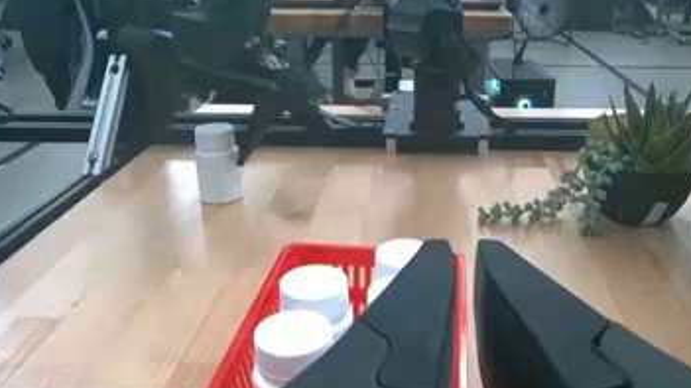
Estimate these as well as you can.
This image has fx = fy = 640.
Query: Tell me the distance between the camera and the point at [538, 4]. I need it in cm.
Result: about 397.0 centimetres
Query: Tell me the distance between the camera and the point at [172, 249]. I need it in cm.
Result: about 53.5 centimetres
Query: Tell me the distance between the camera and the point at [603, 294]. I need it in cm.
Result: about 44.7 centimetres
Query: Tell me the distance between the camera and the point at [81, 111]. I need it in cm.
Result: about 85.0 centimetres
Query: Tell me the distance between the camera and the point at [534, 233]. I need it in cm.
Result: about 53.8 centimetres
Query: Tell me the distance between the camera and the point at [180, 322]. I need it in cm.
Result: about 43.8 centimetres
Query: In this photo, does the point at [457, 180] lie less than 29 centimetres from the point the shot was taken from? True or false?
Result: false
